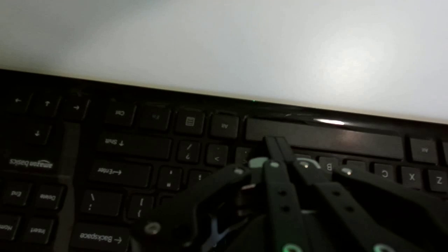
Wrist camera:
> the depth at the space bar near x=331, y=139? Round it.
The space bar near x=331, y=139 sits about 18cm away.
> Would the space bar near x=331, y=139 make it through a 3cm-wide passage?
Yes
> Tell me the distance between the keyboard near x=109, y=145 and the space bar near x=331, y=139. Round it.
That's roughly 15cm.
